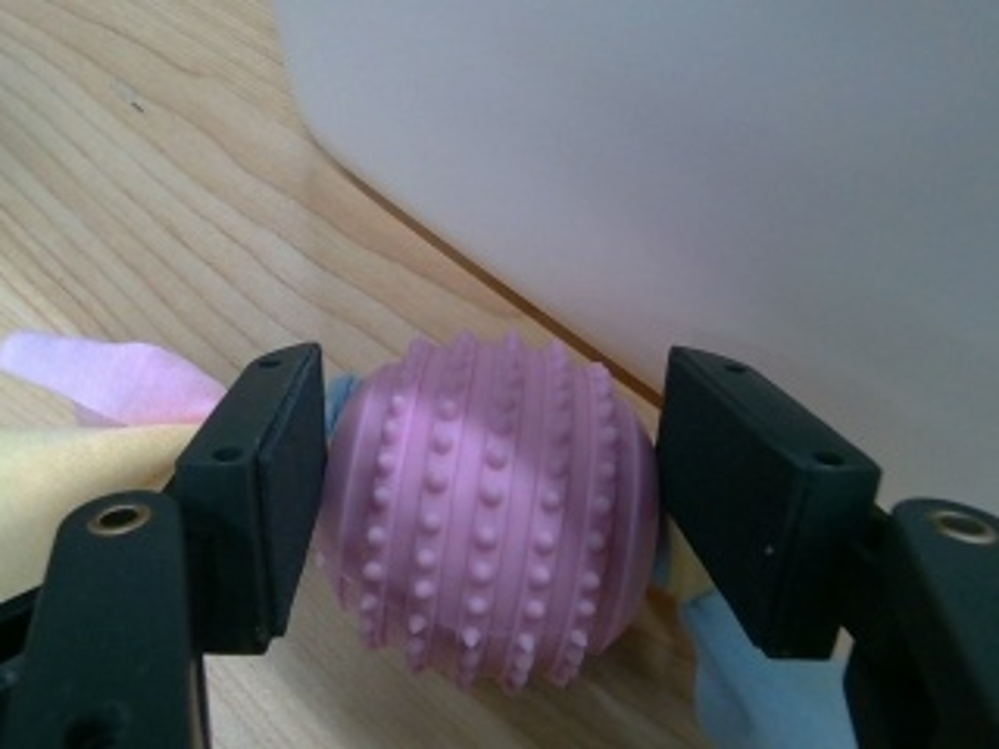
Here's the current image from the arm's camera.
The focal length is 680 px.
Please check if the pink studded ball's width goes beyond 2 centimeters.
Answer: yes
